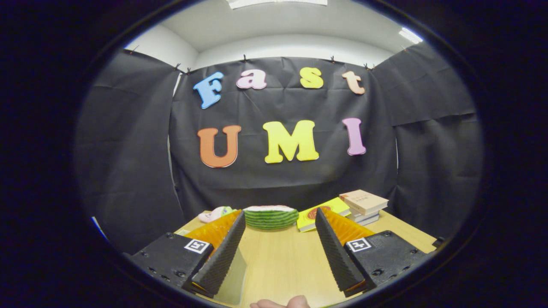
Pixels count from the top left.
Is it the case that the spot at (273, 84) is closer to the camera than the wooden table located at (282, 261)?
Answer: no
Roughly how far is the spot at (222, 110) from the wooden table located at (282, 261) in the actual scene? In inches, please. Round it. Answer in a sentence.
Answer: The vector from the spot at (222, 110) to the wooden table located at (282, 261) has a length of 40 in.
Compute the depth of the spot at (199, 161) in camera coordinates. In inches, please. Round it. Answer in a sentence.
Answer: The z-distance from the camera to the spot at (199, 161) is 34 in.
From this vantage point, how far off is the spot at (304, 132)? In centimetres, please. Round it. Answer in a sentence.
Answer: Measured from the camera, the spot at (304, 132) is 87 cm away.
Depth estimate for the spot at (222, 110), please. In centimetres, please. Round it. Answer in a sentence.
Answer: In this image, the depth of the spot at (222, 110) is roughly 85 cm.
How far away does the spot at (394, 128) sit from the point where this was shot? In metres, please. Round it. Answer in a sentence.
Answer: The spot at (394, 128) lies at roughly 0.88 m from the camera.
